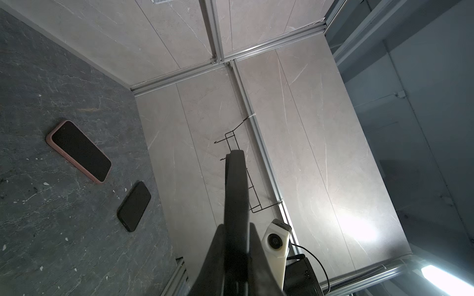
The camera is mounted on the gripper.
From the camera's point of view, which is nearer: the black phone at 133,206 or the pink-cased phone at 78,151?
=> The pink-cased phone.
